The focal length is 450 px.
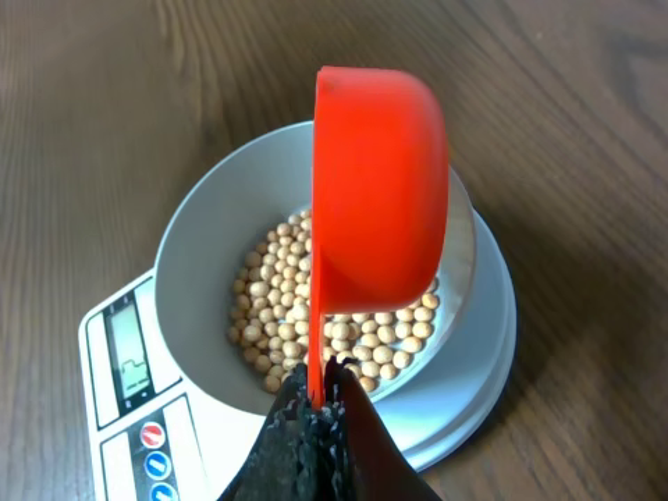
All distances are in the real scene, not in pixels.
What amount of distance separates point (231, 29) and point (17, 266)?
10.25 inches

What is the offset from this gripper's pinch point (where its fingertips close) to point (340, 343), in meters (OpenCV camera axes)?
(0.008, 0.002, 0.082)

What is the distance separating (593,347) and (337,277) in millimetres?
156

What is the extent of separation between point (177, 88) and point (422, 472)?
0.334 m

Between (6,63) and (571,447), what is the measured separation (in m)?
0.615

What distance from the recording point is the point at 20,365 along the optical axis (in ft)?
0.900

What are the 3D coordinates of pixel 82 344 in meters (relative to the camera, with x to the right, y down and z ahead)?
(-0.145, 0.054, 0.251)

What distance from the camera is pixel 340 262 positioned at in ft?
0.319

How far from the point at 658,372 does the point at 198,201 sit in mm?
203

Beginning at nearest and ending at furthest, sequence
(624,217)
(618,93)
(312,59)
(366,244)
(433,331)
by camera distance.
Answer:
(366,244) → (433,331) → (624,217) → (618,93) → (312,59)

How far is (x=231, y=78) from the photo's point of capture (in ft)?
1.162

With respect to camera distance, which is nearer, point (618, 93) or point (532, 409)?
point (532, 409)

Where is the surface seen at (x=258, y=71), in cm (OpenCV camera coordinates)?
(-6.0, -14.1, 35.0)

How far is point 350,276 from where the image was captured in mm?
99

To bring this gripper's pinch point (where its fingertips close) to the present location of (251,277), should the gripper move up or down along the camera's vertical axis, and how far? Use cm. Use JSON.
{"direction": "up", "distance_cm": 2.2}

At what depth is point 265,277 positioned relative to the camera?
0.654 feet

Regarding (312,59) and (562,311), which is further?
(312,59)

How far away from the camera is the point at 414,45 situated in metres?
0.319

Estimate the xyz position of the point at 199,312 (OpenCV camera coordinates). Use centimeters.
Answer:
(-5.6, 2.6, 18.4)

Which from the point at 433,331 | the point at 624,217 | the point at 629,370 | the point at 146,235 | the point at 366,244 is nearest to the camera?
the point at 366,244

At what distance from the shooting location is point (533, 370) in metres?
0.202

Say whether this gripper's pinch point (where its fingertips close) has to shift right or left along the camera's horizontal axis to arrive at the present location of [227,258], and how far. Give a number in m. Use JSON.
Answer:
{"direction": "left", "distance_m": 0.043}

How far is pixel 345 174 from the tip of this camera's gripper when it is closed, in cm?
5.1

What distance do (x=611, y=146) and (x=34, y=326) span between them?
36.3 centimetres

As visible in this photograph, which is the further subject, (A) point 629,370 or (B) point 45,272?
(B) point 45,272

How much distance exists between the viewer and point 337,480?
0.201 feet

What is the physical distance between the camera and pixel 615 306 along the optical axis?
207mm
